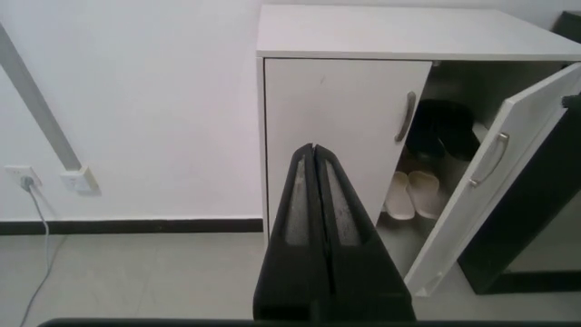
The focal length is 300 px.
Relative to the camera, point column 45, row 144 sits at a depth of 85.5 centimeters.
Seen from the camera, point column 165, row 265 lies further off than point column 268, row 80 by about 58.5 centimeters.
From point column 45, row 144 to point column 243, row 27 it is 67.1 centimeters.
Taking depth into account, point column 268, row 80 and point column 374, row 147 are 23.5 centimeters apart.
